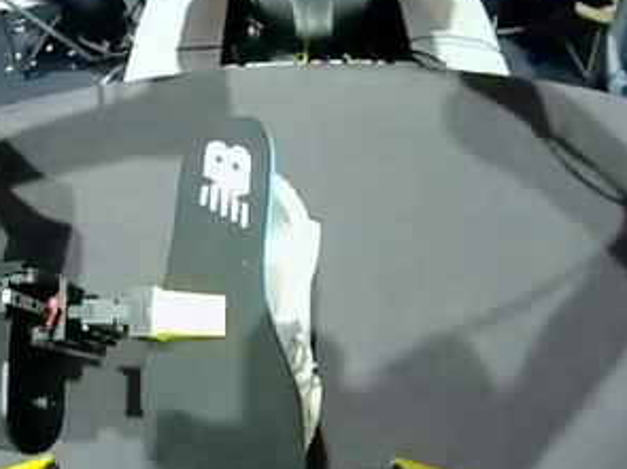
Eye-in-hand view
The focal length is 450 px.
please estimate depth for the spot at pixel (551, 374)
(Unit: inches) 17.2 inches
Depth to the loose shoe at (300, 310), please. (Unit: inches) 15.0 inches
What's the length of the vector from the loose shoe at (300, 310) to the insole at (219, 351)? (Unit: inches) 6.3 inches
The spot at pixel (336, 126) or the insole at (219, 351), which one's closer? the insole at (219, 351)
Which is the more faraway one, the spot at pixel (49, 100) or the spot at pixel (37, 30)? the spot at pixel (37, 30)
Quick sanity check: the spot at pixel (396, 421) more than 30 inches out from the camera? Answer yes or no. no
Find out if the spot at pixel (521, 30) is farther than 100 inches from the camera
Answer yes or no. no
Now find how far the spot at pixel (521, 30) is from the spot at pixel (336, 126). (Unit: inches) 59.7 inches
